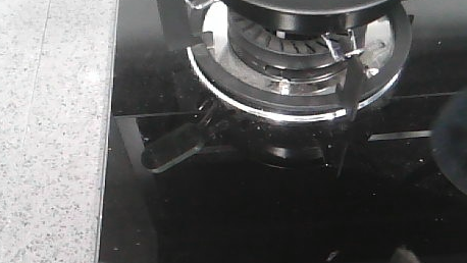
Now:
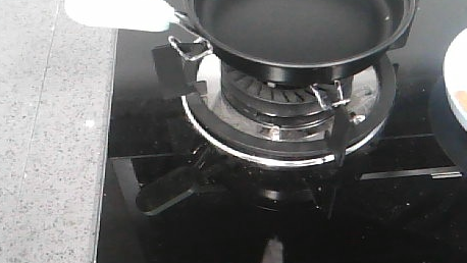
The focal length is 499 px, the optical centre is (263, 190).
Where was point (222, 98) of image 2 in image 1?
[230, 50]
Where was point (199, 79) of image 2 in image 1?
[205, 29]
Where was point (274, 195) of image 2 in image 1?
[283, 152]
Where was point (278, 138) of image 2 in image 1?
[288, 92]
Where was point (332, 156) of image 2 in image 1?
[344, 111]
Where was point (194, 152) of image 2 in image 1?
[200, 107]
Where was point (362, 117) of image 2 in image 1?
[375, 71]
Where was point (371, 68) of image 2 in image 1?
[385, 19]
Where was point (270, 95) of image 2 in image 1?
[280, 46]
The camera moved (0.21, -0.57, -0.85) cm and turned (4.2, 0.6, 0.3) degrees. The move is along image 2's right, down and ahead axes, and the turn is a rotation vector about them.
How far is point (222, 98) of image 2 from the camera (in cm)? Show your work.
Match in image 1: (230, 50)
Lens distortion: small
Corrected for the turn = (230, 50) rotated by (-4.2, -0.6, -0.3) degrees = (225, 89)
Shift in y = 89 - 98 = -9 px, too small to triangulate
Depth: about 40.7 cm
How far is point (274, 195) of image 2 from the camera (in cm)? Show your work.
Match in image 1: (283, 152)
Lens distortion: small
Corrected for the turn = (283, 152) rotated by (-4.2, -0.6, -0.3) degrees = (278, 189)
Shift in y = 189 - 195 = -6 px, too small to triangulate
Depth: about 36.7 cm
